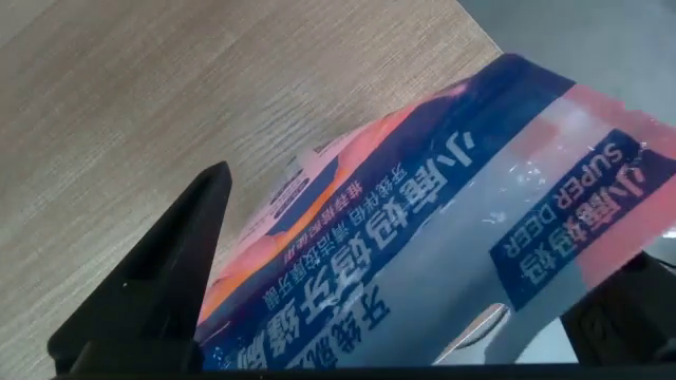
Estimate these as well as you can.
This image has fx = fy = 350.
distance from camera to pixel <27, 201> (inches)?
9 in
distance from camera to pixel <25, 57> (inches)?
9 in
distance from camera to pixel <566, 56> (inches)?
40 in
